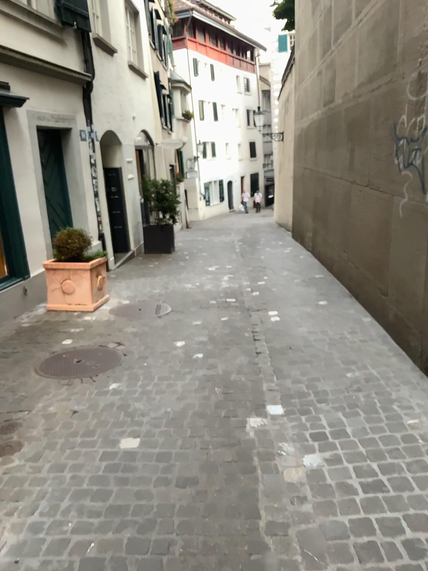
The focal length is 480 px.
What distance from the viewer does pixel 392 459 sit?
2.42 metres

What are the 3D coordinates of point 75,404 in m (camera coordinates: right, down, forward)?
(-0.92, 0.79, 3.18)

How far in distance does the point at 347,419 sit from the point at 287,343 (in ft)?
4.46

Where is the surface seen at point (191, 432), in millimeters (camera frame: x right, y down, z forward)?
(-134, 860, 2771)

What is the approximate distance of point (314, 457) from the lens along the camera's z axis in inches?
98.1

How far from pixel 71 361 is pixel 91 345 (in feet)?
1.26

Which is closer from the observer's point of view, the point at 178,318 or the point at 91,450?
the point at 91,450

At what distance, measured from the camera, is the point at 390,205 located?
4004 mm

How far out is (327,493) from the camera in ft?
7.29

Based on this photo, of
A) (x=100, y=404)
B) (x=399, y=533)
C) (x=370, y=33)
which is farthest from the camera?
(x=370, y=33)

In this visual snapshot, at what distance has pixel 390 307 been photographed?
13.0 feet

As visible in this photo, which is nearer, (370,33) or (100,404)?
(100,404)

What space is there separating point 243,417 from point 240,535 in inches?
38.5

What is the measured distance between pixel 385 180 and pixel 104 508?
135 inches

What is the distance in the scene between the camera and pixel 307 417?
9.49 ft

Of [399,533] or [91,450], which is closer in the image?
[399,533]

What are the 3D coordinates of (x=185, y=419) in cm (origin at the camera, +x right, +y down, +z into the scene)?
(-18, 83, 293)

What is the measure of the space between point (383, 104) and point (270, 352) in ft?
7.83

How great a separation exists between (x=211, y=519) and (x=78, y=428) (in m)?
1.13

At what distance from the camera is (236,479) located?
2.34 m

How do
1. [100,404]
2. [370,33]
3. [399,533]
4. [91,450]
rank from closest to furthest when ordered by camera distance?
[399,533]
[91,450]
[100,404]
[370,33]

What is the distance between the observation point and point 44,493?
2285 millimetres

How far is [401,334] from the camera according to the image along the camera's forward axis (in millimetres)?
3775
